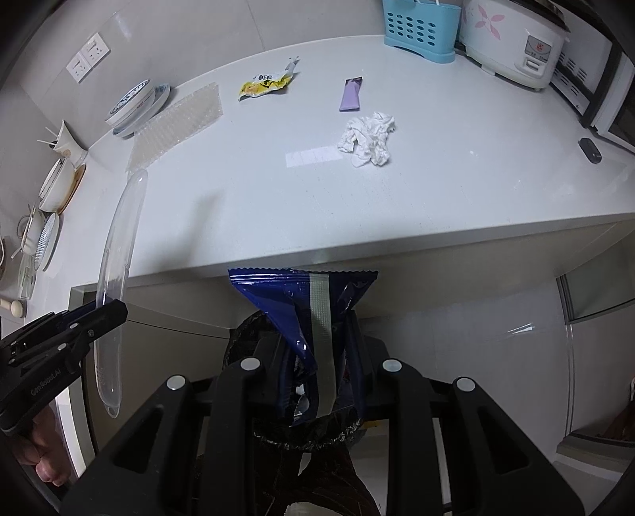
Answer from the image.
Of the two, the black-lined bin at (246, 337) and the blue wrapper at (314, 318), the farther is the black-lined bin.
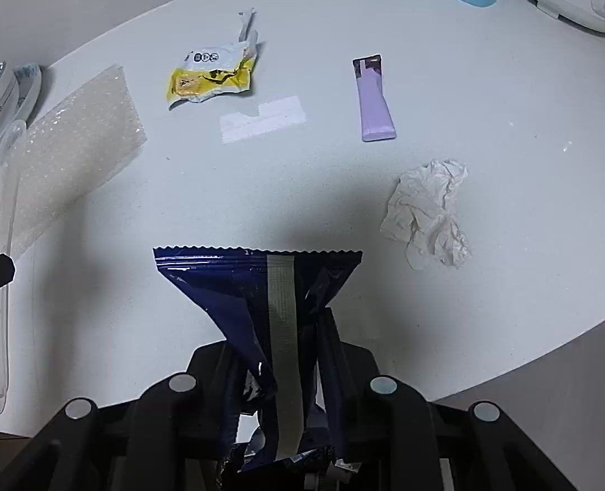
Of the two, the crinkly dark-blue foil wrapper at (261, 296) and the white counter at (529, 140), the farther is the white counter.
